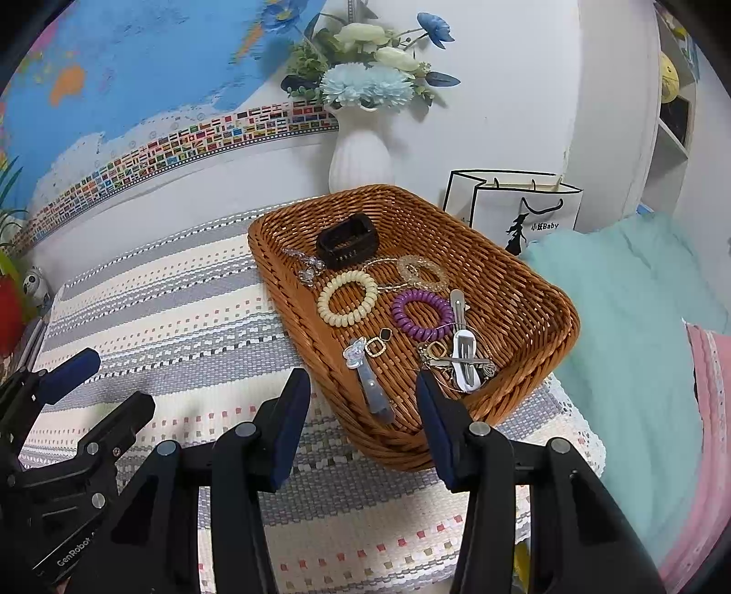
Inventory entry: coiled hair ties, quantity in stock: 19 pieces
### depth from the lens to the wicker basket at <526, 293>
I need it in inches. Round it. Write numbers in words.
eight inches

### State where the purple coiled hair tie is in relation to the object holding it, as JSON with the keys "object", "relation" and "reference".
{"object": "purple coiled hair tie", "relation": "in", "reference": "wicker basket"}

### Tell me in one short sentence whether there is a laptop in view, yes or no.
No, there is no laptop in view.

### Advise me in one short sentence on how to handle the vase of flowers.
Grip the vase gently around its body and keep it upright so the flowers aren't crushed.

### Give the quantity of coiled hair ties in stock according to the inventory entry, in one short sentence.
The inventory entry lists 19 pieces in stock.

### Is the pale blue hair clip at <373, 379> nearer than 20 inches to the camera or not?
yes

